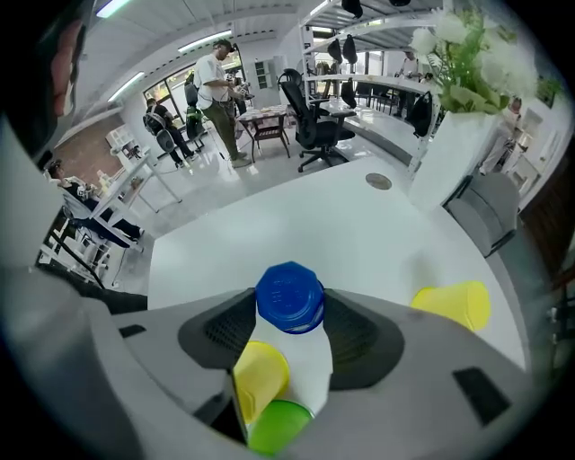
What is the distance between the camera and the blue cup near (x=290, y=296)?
Depth: 0.085 meters.
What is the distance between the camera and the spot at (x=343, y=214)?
Depth: 0.211 meters.
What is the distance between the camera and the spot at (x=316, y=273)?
Depth: 0.163 meters.
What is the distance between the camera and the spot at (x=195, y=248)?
Depth: 0.202 meters.
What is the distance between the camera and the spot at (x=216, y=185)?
Depth: 1.657 meters.
